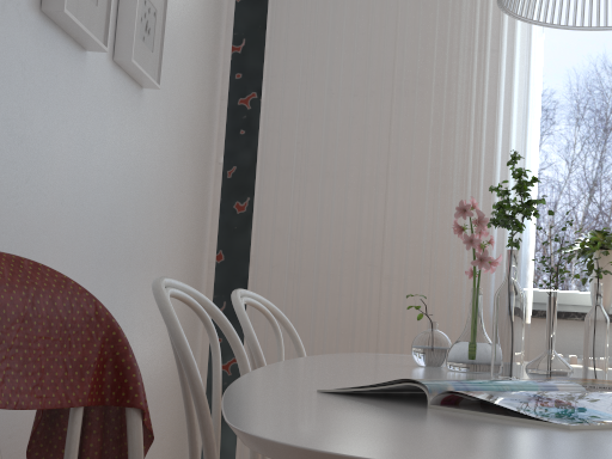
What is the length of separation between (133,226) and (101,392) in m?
1.34

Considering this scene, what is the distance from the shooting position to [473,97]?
3895 mm

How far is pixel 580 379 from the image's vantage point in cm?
156

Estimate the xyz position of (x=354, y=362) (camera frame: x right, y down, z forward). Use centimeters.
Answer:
(10, 28, 221)

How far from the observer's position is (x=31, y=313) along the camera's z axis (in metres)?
1.43

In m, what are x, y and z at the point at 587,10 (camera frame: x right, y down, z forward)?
(1.14, -0.89, 4.22)

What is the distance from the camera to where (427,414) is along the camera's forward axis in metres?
1.08

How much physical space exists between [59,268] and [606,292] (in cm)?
229

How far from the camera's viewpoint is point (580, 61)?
4206 millimetres

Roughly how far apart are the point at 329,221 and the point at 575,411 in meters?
2.85

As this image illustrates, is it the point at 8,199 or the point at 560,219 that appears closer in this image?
the point at 8,199

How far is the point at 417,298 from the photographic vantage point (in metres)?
3.87

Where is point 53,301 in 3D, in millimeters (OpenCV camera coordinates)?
(-342, 98, 1479)

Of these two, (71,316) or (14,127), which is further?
(14,127)

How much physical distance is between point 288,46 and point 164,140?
969 millimetres

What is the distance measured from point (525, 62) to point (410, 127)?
1.60 feet

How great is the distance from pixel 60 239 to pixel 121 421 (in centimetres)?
75

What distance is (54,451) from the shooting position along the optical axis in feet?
5.07

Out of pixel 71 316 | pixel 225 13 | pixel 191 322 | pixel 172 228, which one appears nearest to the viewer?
pixel 71 316

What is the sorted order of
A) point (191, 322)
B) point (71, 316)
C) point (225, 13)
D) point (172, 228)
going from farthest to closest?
point (225, 13), point (191, 322), point (172, 228), point (71, 316)

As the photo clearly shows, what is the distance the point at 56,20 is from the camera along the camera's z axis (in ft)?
6.97

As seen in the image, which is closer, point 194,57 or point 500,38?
point 194,57

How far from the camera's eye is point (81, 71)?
7.66 feet
